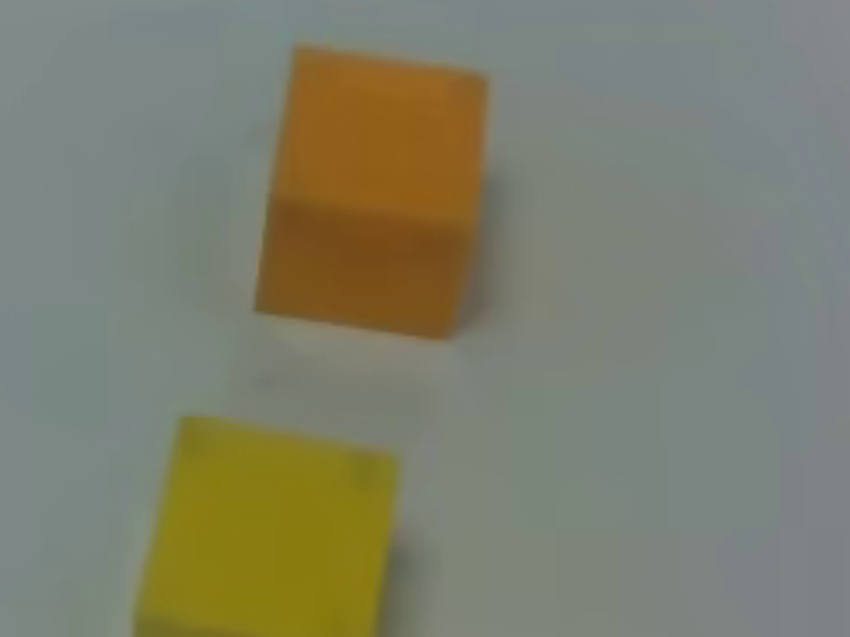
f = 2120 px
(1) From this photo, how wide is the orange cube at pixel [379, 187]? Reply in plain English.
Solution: About 4.1 cm, judging by the image.
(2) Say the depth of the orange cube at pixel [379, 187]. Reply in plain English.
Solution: Estimated at 41.6 cm.
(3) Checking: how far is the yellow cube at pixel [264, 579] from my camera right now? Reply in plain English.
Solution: It's 36.3 cm away.
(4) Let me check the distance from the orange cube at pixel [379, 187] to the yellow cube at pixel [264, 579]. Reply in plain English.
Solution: Looks like 9.0 cm.
